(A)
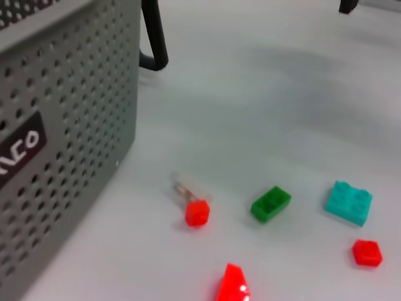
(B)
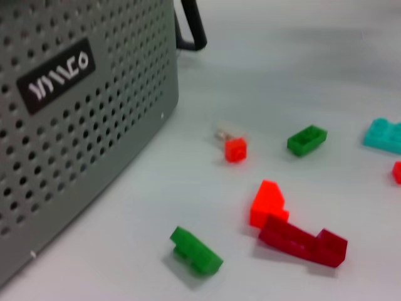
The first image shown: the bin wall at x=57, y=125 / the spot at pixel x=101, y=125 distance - 52 mm.
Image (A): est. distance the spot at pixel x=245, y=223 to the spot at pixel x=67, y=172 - 140 mm.
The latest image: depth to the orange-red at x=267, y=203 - 250 mm.
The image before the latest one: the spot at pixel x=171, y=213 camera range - 295 mm.
